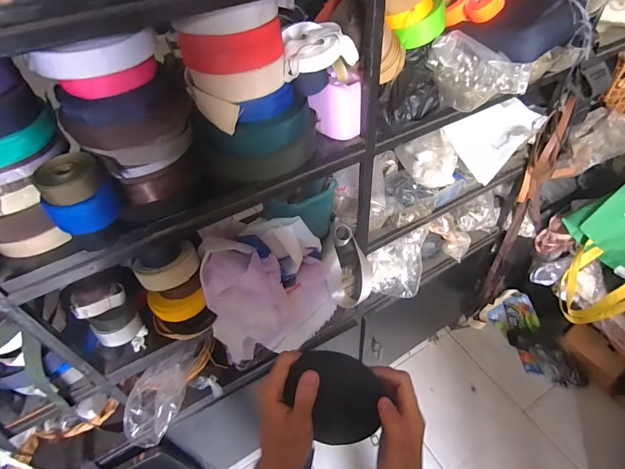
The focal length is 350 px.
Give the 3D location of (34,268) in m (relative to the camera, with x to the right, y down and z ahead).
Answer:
(-0.348, 0.042, 0.444)

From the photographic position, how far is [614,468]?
122.7 cm

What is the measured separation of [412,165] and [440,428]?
1125mm

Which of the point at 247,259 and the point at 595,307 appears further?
the point at 595,307

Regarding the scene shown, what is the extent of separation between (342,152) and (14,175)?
43.3cm

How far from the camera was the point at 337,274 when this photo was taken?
2.521ft

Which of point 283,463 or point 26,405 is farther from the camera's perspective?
point 26,405

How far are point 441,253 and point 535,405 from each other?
34.09 inches

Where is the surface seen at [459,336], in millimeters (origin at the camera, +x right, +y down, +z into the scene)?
(657, 454, 1584)

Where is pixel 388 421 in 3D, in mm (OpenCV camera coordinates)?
(68, 167, 317)

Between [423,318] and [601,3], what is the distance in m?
1.26

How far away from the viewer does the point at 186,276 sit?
1.988ft

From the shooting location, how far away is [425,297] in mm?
1592

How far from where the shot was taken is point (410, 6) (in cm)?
53.1

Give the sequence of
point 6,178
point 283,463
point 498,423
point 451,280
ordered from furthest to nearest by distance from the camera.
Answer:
point 451,280 → point 498,423 → point 6,178 → point 283,463

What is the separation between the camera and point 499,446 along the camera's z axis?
130.4cm

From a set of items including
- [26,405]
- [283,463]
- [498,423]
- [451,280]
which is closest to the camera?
[283,463]

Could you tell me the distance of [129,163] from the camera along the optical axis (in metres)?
0.44

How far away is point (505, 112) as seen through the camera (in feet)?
2.81

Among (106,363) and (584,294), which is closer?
(106,363)

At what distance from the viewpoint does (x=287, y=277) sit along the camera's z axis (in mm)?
712

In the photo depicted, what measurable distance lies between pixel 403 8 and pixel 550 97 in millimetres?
537

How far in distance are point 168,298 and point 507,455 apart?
135.0cm
